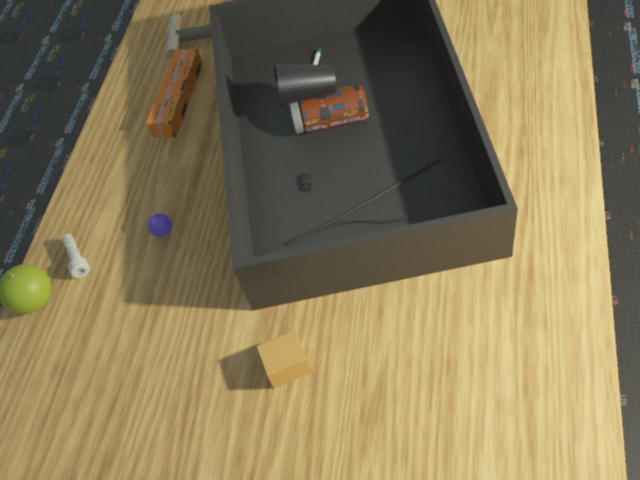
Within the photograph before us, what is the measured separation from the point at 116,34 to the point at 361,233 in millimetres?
2238

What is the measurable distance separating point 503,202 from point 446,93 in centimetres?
34.1

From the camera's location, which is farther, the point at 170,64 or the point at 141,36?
the point at 141,36

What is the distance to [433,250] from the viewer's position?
1.04m

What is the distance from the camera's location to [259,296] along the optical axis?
106.9cm

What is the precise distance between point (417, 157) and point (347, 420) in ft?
1.54

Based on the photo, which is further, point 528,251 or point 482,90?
point 482,90

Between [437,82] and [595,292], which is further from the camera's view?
[437,82]

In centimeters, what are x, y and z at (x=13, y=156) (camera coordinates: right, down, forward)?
(-113.5, -30.9, 267.9)

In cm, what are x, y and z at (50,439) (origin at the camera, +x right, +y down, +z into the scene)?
(-38.3, 28.4, 102.8)

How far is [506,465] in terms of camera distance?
0.91 meters

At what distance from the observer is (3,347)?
1130 mm

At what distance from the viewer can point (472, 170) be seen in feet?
3.89

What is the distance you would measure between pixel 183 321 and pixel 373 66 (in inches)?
23.79

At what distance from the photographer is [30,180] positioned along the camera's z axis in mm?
2593

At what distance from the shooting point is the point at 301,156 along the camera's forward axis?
1.26 meters

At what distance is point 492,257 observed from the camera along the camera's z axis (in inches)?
42.39
